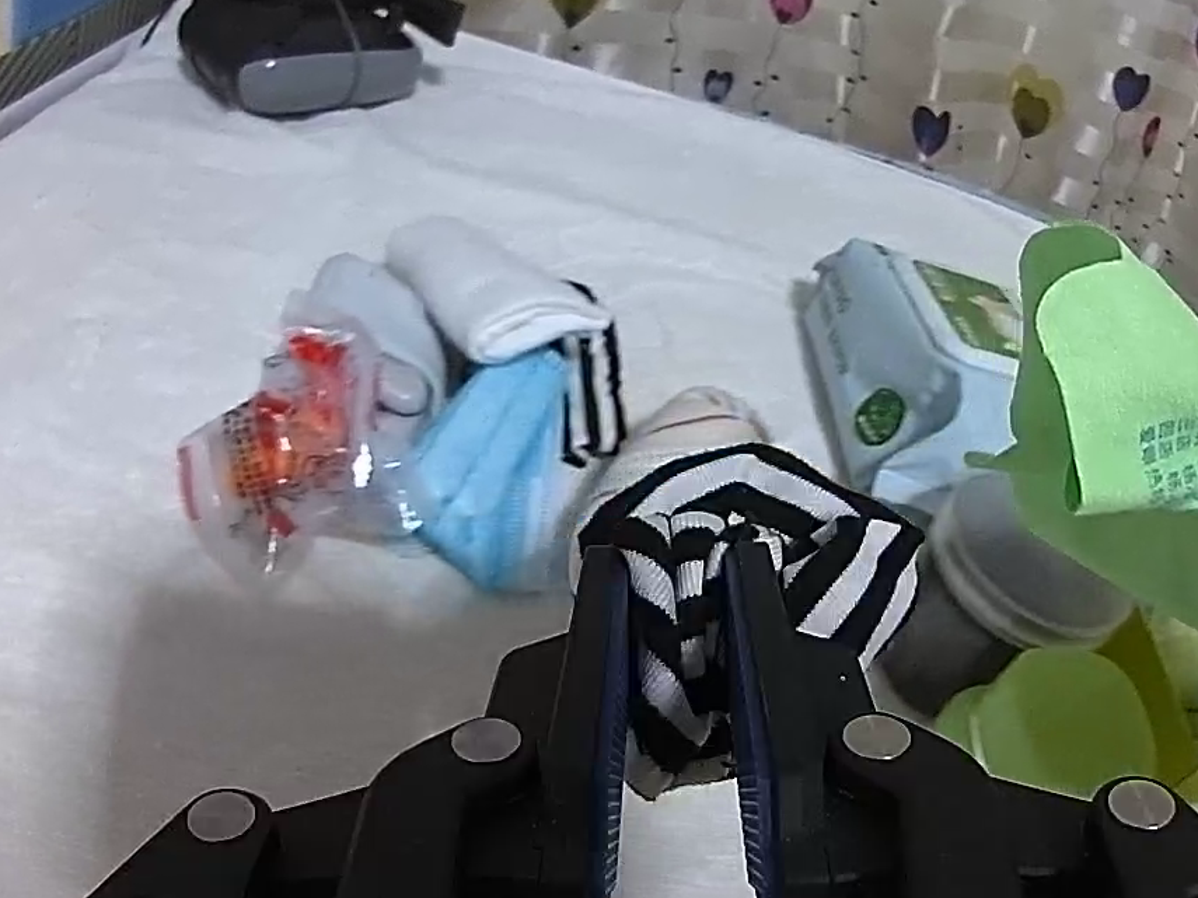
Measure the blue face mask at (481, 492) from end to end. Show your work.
Real span: about 6.8 cm
Edges: (476, 585), (490, 365)
Apparent span = sqrt((490 - 476)^2 + (585 - 365)^2) = 220 px
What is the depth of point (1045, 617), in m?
0.219
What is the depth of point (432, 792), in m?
0.070
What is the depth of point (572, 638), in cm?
9.7
